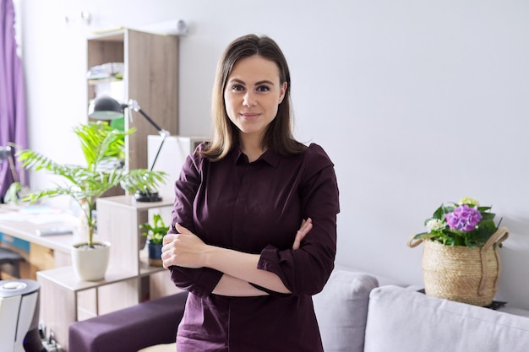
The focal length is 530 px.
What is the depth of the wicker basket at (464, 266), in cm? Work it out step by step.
Edge pixels: (409, 238), (507, 238)
True size: about 30.8 cm
Size in pixels = 507 - 409 = 98 px
Distance = focal length * true size / size in pixels = 530 * 30.8 / 98 = 166.6 cm
